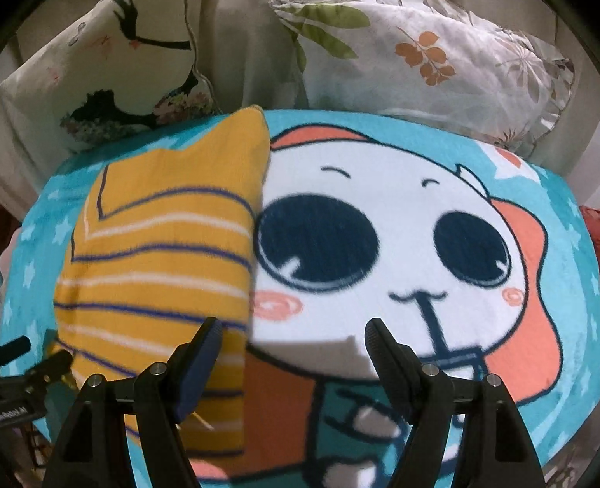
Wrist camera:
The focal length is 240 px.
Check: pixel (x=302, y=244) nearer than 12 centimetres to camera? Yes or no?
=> no
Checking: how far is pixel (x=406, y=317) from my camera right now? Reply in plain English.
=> I'd estimate 16.5 centimetres.
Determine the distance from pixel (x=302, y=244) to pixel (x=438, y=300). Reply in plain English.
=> 12.5 centimetres or so.
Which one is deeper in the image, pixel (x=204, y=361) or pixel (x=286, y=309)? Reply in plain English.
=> It's pixel (x=286, y=309).
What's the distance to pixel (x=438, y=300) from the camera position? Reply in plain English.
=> Somewhere near 17.0 centimetres.
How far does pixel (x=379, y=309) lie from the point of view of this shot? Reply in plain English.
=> It's about 17.0 centimetres away.
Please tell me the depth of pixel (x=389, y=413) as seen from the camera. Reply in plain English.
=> 13.0 centimetres from the camera.
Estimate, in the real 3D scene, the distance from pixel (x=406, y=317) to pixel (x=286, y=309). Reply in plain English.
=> The distance is about 9.3 centimetres.
